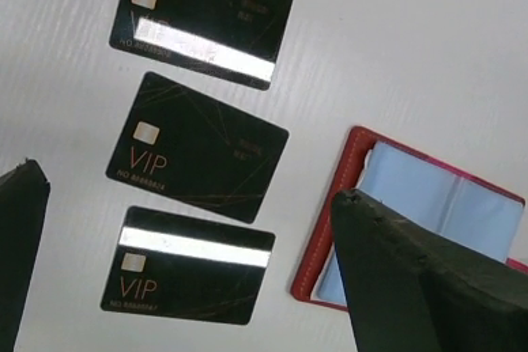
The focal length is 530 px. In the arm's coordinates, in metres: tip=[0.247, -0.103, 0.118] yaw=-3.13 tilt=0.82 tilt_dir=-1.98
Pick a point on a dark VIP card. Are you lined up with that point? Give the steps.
Dark VIP card: pixel (196, 12)
Going straight down, the gripper lands at: (101, 145)
Gap right in the image ≈ 0.048 m
Gap up in the image ≈ 0.061 m
Image right, in the arm's axes = (cos(yaw), sin(yaw)) = (cos(-3.13), sin(-3.13)) = (-1.000, -0.012)
Image up, in the arm's axes = (-sin(yaw), cos(yaw)) = (0.012, -1.000)
Move = gap right × image right + gap up × image up = 0.048 × (-1.000, -0.012) + 0.061 × (0.012, -1.000) = (-0.047, -0.062) m
New position = tip + move = (0.247, -0.103) + (-0.047, -0.062) = (0.200, -0.165) m
Length of the move = √((-0.047)² + (-0.062)²) = 0.078 m
Lined up (within 0.02 m)? 0.078 ≥ 0.02, so no
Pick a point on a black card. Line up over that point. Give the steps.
Black card: pixel (181, 267)
Going straight down, the gripper lands at: (101, 145)
Gap right in the image ≈ 0.039 m
Gap up in the image ≈ -0.065 m
Image right, in the arm's axes = (cos(yaw), sin(yaw)) = (cos(-3.13), sin(-3.13)) = (-1.000, -0.012)
Image up, in the arm's axes = (-sin(yaw), cos(yaw)) = (0.012, -1.000)
Move = gap right × image right + gap up × image up = 0.039 × (-1.000, -0.012) + (-0.065) × (0.012, -1.000) = (-0.040, 0.065) m
New position = tip + move = (0.247, -0.103) + (-0.040, 0.065) = (0.207, -0.038) m
Length of the move = √((-0.040)² + 0.065²) = 0.076 m
Lined up to begin with (within 0.02 m)? 0.076 ≥ 0.02, so no
